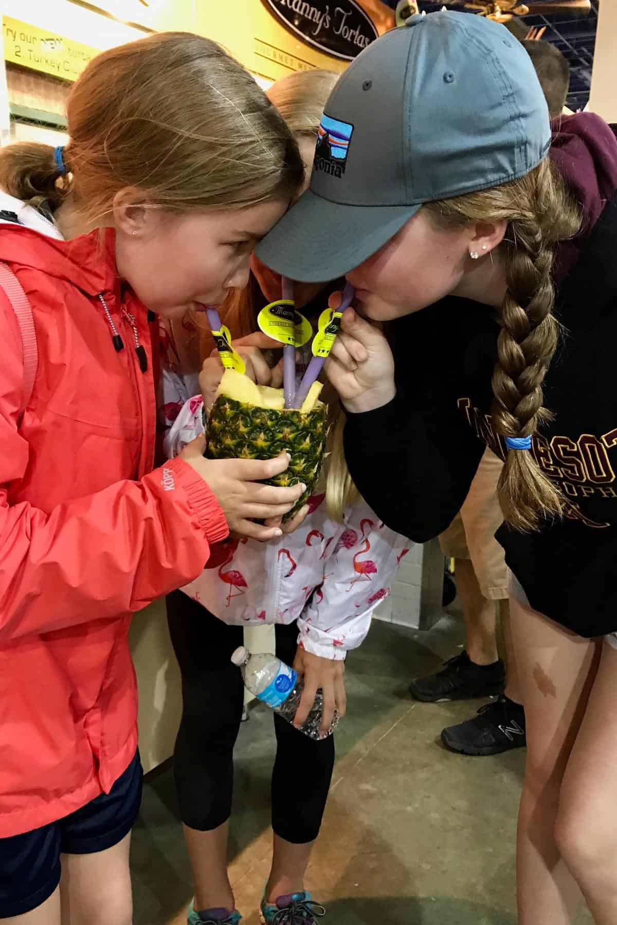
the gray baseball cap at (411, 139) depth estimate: 83.4 cm
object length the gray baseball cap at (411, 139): 28.4 cm
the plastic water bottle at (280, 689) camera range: 116.5 cm
